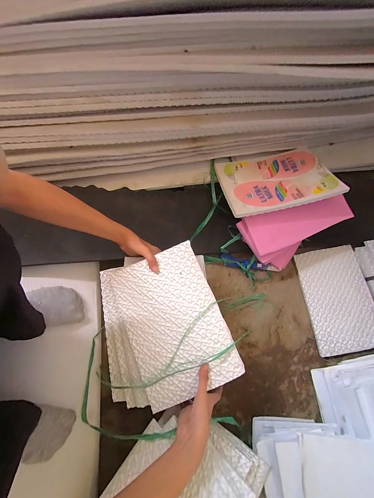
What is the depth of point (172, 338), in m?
0.390
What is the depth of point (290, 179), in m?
0.522
